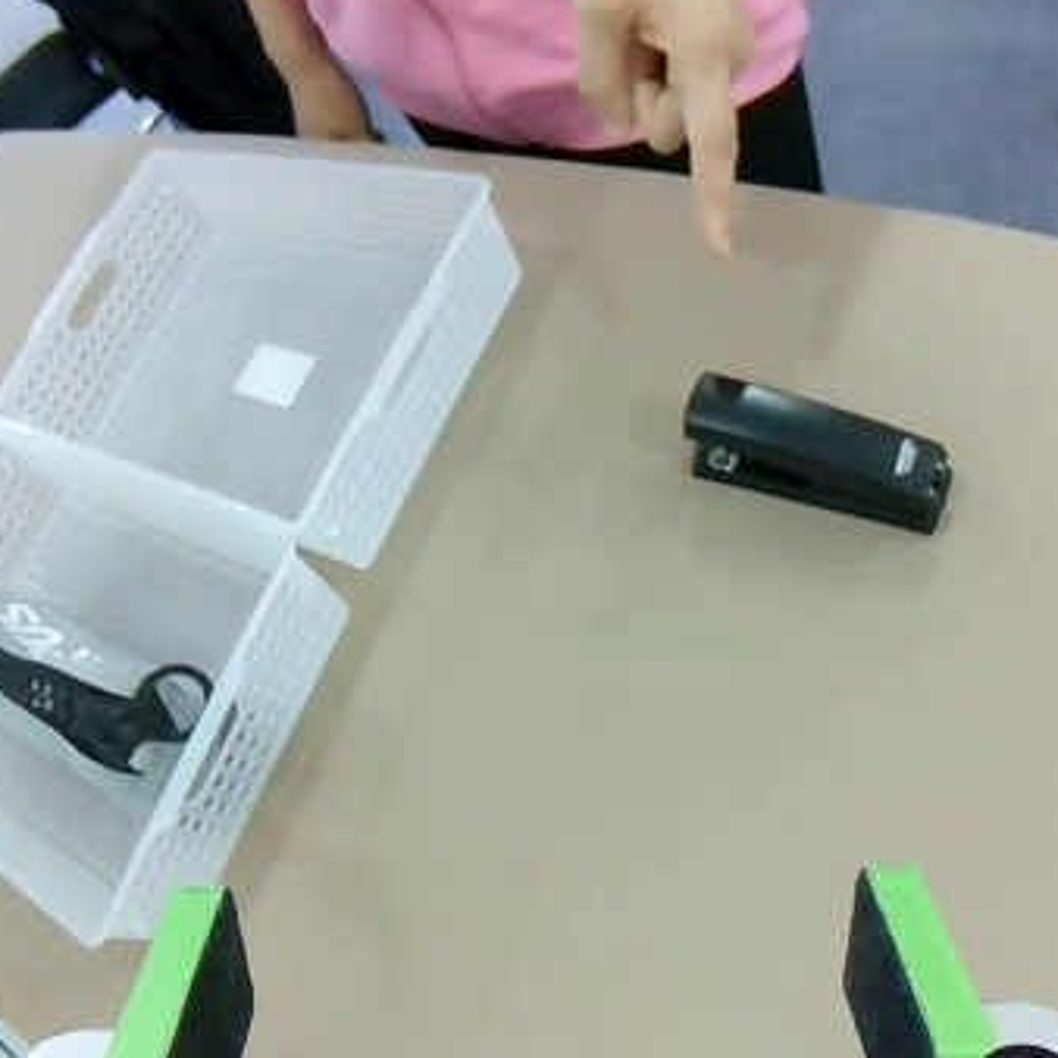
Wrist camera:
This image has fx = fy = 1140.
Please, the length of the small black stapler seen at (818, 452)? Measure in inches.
4.7 inches
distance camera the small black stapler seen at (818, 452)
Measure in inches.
18.4 inches
